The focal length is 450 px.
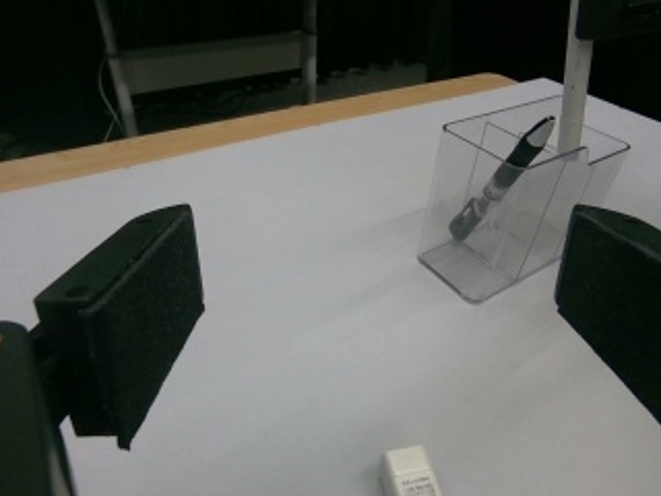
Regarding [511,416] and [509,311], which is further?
[509,311]

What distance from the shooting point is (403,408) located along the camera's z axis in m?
0.235

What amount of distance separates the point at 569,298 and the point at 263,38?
1941 millimetres

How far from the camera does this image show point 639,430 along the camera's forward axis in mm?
226

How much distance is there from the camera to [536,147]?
0.216 metres

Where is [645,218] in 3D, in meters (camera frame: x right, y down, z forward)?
(0.278, -0.026, 0.383)

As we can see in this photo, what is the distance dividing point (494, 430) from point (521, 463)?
0.019 meters

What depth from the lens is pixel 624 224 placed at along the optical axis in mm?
86

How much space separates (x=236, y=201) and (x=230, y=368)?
0.552 ft

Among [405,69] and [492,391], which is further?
[405,69]

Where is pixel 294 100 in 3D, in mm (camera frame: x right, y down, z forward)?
(-190, -782, 2384)

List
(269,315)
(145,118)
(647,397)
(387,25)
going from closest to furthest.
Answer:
1. (647,397)
2. (269,315)
3. (145,118)
4. (387,25)

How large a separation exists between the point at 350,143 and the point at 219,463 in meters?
0.343

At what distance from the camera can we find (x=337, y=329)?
0.903ft

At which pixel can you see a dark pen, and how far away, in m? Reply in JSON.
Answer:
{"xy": [502, 178], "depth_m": 0.237}

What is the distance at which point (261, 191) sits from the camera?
1.293ft

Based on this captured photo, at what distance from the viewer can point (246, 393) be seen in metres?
0.239

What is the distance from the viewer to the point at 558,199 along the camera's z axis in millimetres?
271
